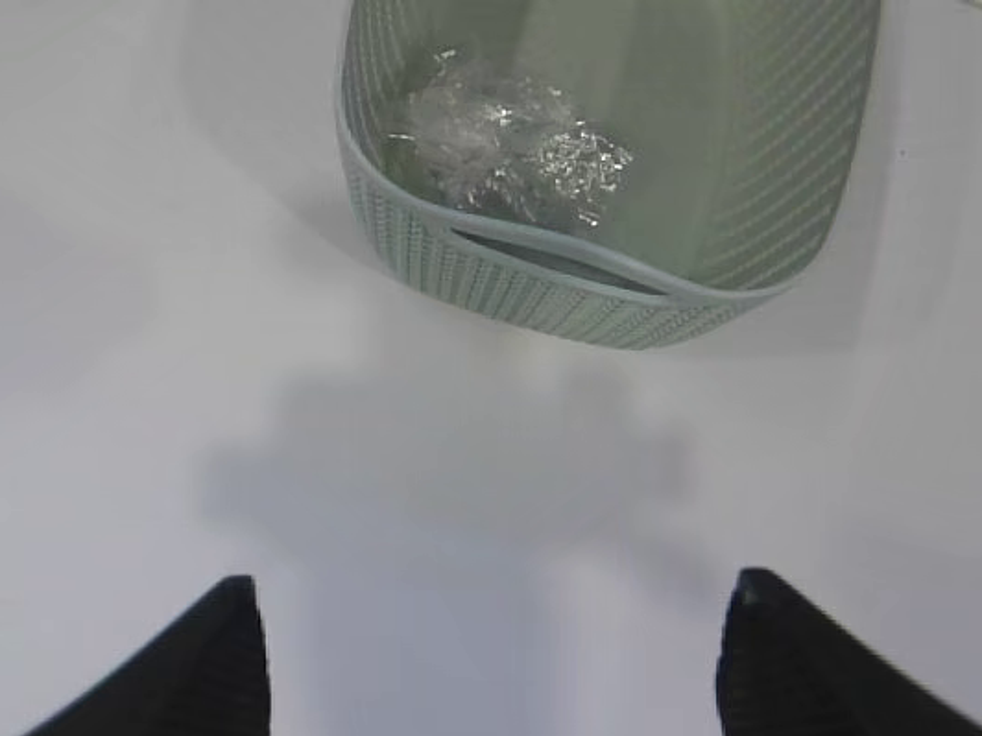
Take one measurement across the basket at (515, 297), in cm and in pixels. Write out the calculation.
Real span: about 14.5 cm
Edge pixels: (346, 175), (848, 175)
Span in the image = 848 - 346 = 502 px
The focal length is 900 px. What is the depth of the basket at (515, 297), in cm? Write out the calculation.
Depth = focal length * real span / span in the image = 900 * 14.5 / 502 = 26.0 cm
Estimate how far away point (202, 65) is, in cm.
34.0
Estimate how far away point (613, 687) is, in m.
0.306
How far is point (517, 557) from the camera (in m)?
0.312
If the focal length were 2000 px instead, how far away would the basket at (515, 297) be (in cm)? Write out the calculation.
Depth = focal length * real span / span in the image = 2000 * 14.5 / 502 = 57.8 cm
